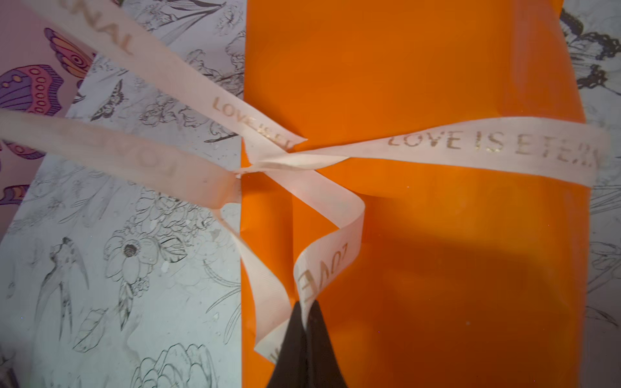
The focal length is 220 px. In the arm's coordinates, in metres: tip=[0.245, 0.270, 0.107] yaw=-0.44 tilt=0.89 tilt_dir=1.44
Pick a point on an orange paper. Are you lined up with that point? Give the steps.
Orange paper: pixel (456, 303)
Going straight down, the gripper lands at: (344, 296)
Offset right in the image: about 0.065 m
Offset up in the image: about 0.003 m
Image right, in the arm's axes = (cos(yaw), sin(yaw)) = (cos(-0.44), sin(-0.44)) = (0.905, -0.426)
Image up, in the arm's axes = (-sin(yaw), cos(yaw)) = (0.426, 0.905)
Move = offset right * image right + offset up * image up = 0.065 * (0.905, -0.426) + 0.003 * (0.426, 0.905) = (0.060, -0.025) m
New position = tip + move = (0.245, 0.270) + (0.060, -0.025) = (0.305, 0.245) m
Length of the move = sqrt(0.060^2 + (-0.025)^2) = 0.065 m
Lined up (within 0.02 m)? 0.065 >= 0.02, so no
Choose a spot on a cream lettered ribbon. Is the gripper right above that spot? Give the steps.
Cream lettered ribbon: pixel (553, 148)
Going straight down, the gripper lands at: (344, 296)
Offset right in the image: about 0.108 m
Offset up in the image: about 0.061 m
Image right, in the arm's axes = (cos(yaw), sin(yaw)) = (cos(-0.44), sin(-0.44)) = (0.905, -0.426)
Image up, in the arm's axes = (-sin(yaw), cos(yaw)) = (0.426, 0.905)
Move = offset right * image right + offset up * image up = 0.108 * (0.905, -0.426) + 0.061 * (0.426, 0.905) = (0.124, 0.009) m
New position = tip + move = (0.245, 0.270) + (0.124, 0.009) = (0.369, 0.279) m
Length of the move = sqrt(0.124^2 + 0.009^2) = 0.124 m
Lined up (within 0.02 m)? 0.124 >= 0.02, so no
